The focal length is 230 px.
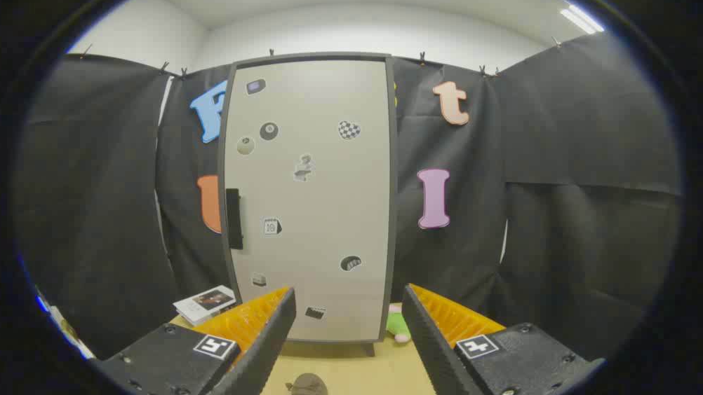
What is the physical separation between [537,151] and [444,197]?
21.56 inches

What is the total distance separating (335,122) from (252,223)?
281 mm

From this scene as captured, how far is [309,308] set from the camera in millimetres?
448

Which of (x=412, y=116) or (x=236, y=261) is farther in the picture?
(x=412, y=116)

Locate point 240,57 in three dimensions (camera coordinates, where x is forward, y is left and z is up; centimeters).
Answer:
(102.3, 66.1, 99.2)

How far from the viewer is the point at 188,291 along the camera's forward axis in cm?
105.5

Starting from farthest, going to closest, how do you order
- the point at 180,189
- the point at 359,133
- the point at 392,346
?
the point at 180,189 > the point at 392,346 > the point at 359,133

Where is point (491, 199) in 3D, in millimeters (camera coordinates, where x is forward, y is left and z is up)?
(1057, -739, -2)

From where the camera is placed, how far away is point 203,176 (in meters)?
1.03

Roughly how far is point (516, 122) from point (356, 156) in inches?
39.56

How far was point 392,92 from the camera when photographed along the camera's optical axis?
408mm

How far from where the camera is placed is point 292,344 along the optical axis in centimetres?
58.3

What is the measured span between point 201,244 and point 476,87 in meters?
1.84

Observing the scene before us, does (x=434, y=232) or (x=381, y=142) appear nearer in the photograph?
(x=381, y=142)

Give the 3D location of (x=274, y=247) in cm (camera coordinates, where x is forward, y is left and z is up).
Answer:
(43.5, 15.5, -11.5)

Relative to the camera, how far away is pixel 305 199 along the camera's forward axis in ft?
1.40

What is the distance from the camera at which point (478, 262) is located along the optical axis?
3.571 feet

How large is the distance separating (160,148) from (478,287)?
6.843ft

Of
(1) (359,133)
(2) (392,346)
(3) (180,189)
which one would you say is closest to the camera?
(1) (359,133)

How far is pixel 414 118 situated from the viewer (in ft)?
3.47

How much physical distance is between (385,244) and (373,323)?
23.0 centimetres

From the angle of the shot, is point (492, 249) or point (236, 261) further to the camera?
point (492, 249)

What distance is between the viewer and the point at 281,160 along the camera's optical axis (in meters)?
0.42
